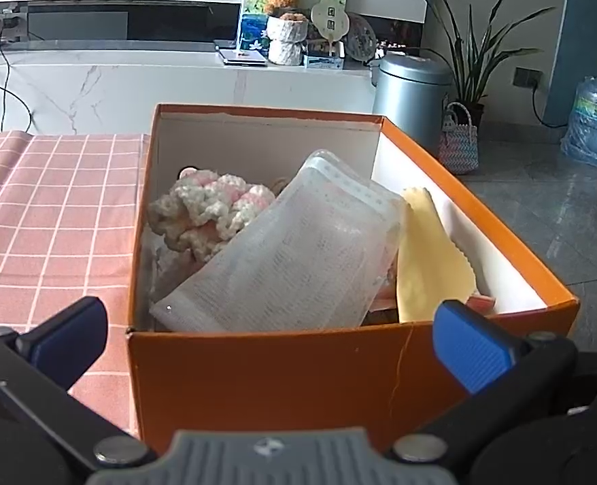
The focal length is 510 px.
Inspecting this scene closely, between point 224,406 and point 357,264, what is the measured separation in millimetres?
109

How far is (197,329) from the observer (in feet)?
0.73

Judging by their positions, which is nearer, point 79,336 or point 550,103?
point 79,336

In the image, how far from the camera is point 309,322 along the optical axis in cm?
24.6

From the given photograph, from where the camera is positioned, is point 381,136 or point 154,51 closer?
point 381,136

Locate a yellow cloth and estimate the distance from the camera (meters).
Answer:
(430, 261), 0.292 meters

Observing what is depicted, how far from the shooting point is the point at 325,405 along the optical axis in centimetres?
21.5

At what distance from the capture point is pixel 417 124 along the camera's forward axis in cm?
159.9

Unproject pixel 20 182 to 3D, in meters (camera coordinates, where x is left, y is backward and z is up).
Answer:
(0.312, -0.510, 0.061)

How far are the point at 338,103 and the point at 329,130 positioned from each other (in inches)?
52.98

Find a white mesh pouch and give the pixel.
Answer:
[300, 267]

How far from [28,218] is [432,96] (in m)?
1.38

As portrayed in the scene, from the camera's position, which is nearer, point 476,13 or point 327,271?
point 327,271

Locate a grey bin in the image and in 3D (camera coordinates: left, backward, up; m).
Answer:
(409, 94), at (-0.358, -1.553, 0.464)

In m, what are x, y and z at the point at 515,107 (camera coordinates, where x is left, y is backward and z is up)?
(-1.069, -2.269, 0.630)

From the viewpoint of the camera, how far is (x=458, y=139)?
1786 mm

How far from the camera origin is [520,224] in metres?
1.55

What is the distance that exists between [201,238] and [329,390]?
139 millimetres

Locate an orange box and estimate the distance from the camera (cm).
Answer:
(281, 376), 20.0 cm

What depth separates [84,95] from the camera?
1518 mm

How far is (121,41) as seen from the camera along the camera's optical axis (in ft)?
5.57
